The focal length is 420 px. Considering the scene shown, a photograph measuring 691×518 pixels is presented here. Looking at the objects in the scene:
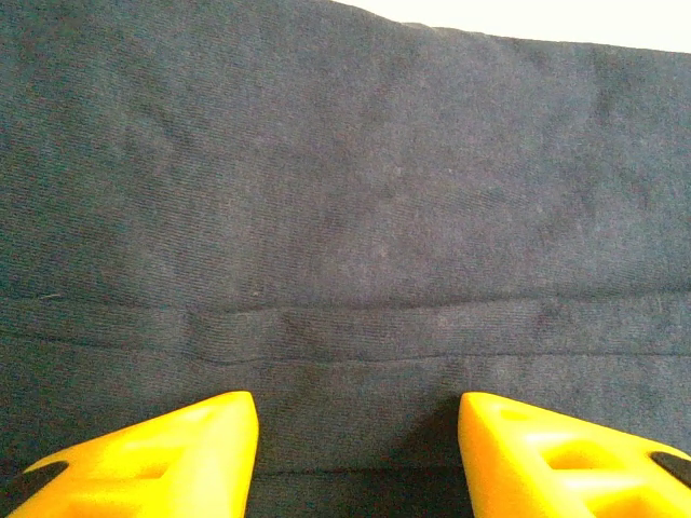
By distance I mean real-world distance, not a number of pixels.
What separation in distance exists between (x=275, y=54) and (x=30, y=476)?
0.104 meters

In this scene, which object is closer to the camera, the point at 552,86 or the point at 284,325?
the point at 284,325

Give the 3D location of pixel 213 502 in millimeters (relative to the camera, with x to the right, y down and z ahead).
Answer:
(-22, 39, 68)

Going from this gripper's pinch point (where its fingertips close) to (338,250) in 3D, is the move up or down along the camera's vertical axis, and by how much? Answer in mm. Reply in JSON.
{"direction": "up", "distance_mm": 36}

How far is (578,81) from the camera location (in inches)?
5.17

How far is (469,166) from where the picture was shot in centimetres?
11.4

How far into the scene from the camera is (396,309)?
0.102m

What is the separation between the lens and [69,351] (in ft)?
0.285

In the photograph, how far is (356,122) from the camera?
0.111 meters

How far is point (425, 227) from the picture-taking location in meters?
0.107

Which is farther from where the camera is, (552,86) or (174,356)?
(552,86)

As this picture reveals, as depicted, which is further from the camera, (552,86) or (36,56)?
(552,86)

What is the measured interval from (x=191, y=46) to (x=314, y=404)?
0.313ft

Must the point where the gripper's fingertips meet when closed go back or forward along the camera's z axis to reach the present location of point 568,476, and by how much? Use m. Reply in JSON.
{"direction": "back", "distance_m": 0.035}

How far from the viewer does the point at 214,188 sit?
99 millimetres

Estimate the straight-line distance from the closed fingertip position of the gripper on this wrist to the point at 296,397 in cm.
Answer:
1.4

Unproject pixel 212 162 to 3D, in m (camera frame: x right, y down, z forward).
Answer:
(-0.033, -0.023, 0.101)

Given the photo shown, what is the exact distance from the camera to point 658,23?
0.150 metres

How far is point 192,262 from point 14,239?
1.51 inches

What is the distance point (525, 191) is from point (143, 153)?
0.100 m

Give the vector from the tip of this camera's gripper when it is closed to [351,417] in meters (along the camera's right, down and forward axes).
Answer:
(-0.001, 0.001, 0.002)

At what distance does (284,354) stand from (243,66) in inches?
2.94

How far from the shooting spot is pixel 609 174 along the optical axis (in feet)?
0.408

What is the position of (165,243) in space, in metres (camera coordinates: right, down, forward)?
(-0.041, -0.004, 0.094)
